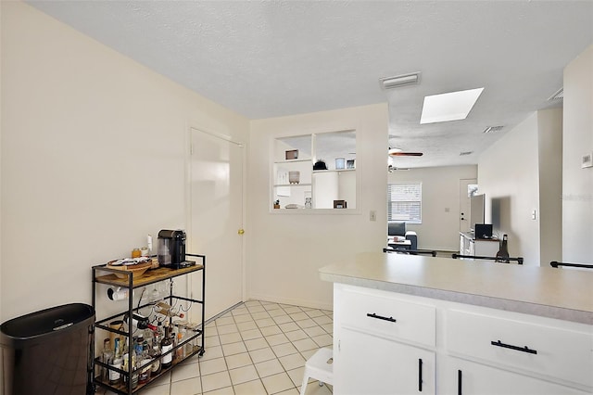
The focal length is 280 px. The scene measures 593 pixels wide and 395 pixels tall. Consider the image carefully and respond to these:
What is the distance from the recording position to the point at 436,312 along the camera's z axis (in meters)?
1.15

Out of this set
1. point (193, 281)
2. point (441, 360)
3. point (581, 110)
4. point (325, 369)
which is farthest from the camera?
point (193, 281)

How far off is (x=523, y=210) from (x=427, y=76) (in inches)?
104

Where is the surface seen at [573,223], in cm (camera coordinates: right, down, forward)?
(215, 21, 221)

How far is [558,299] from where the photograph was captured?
1021 mm

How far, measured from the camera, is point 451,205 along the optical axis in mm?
7898

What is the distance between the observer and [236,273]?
138 inches

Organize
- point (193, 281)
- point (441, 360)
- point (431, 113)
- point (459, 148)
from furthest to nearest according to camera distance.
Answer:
point (459, 148), point (431, 113), point (193, 281), point (441, 360)

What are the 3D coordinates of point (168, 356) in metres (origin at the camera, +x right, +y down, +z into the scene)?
(-0.92, 1.14, 2.04)

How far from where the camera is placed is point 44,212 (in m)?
1.67

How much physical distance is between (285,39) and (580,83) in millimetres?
2199

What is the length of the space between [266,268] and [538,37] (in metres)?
3.33

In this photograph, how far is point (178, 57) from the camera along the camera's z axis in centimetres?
217

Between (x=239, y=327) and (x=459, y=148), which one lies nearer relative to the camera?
(x=239, y=327)

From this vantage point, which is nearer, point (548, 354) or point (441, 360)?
point (548, 354)

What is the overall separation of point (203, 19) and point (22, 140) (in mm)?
1225

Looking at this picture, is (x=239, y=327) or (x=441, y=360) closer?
(x=441, y=360)

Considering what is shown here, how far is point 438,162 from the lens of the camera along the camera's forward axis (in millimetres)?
7305

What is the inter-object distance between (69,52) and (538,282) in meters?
2.88

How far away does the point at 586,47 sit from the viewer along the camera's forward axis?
199cm

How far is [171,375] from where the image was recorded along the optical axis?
2.06 meters

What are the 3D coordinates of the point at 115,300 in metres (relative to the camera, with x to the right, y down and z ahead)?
(-1.26, 0.72, 1.97)

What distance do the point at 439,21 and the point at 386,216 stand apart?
6.18 ft
